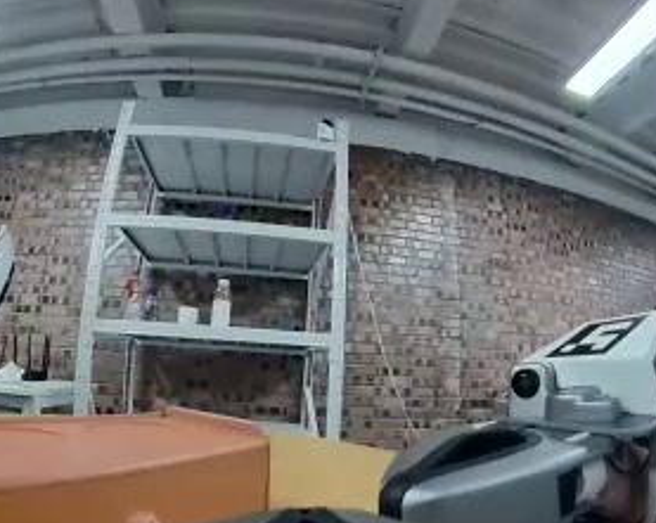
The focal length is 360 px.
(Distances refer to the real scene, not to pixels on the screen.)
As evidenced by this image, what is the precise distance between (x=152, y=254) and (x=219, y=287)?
2.215ft

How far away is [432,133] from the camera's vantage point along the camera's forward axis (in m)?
2.64

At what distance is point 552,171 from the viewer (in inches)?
110.08

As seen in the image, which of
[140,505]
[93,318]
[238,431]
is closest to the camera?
[140,505]

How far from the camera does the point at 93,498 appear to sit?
12.1 cm

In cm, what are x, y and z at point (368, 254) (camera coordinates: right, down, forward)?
(24.7, -4.6, 220.8)

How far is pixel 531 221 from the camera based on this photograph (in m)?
2.61

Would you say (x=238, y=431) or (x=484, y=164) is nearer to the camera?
(x=238, y=431)

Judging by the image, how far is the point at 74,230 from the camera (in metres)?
1.86

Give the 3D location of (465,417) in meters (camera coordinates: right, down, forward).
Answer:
(0.860, 0.923, 1.980)

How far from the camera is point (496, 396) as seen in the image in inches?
81.49

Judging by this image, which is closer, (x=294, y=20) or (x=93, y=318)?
(x=93, y=318)

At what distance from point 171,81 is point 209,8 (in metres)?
0.61

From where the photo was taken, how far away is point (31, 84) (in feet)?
6.29

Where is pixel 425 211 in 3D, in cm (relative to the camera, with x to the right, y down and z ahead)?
(64.7, -34.1, 240.6)

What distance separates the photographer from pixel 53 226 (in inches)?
72.77

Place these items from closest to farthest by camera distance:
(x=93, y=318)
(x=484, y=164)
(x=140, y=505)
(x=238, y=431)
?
(x=140, y=505)
(x=238, y=431)
(x=93, y=318)
(x=484, y=164)

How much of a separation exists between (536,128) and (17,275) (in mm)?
3448

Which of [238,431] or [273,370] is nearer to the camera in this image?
[238,431]

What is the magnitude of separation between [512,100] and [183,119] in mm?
2125

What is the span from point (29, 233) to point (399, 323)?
7.693 ft

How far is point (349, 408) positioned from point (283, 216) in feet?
3.87

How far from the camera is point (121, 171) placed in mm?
2030
